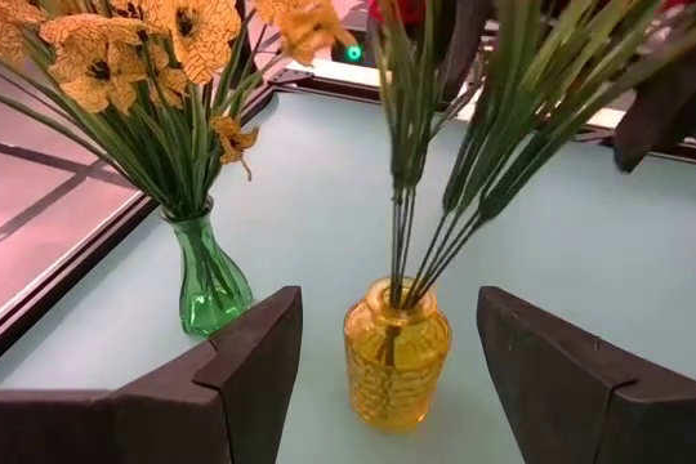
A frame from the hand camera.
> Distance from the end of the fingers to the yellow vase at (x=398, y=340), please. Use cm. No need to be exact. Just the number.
14
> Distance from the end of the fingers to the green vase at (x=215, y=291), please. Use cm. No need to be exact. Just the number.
26
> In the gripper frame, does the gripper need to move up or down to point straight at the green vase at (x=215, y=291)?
down
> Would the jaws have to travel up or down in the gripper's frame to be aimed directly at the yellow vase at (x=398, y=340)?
down
